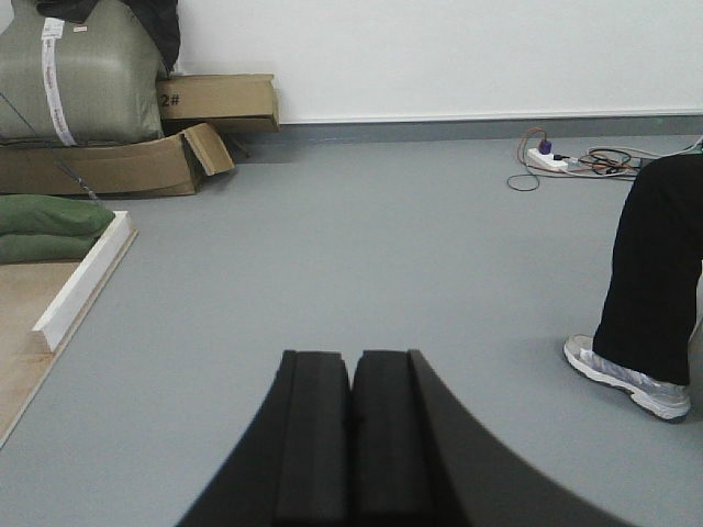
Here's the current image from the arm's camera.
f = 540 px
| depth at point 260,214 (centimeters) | 211.7 |
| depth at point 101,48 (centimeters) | 206.2 |
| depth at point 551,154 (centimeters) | 249.7 |
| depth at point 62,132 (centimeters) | 205.4 |
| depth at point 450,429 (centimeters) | 9.7 |
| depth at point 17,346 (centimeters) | 146.8 |
